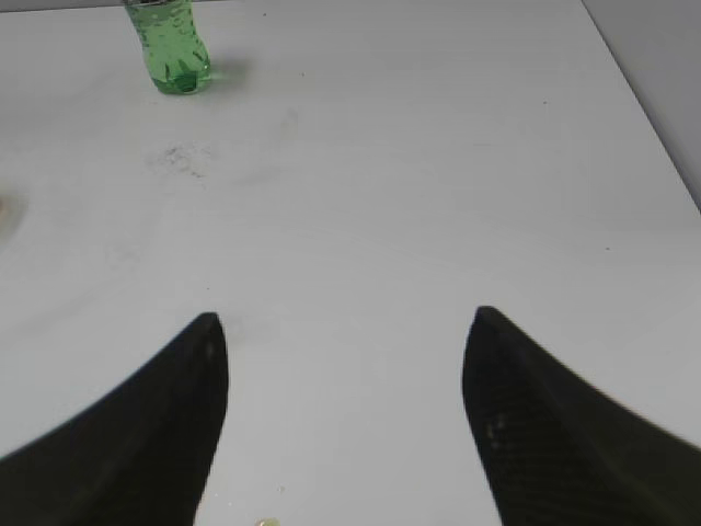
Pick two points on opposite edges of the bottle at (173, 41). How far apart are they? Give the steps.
Physical size ≈ 5.1 cm
Edges: (144, 51), (197, 34)
Size in the image = √((197 - 144)² + (51 - 34)²) = 56 px
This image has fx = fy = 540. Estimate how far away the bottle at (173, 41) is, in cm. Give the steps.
Depth = focal length × physical size / size in the image = 540 × 5.1 / 56 = 49.2 cm
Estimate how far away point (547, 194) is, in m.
0.444
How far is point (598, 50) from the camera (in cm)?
55.7
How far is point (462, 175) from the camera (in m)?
0.458
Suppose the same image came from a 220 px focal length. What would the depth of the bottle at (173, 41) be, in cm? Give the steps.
Depth = focal length × physical size / size in the image = 220 × 5.1 / 56 = 20.0 cm
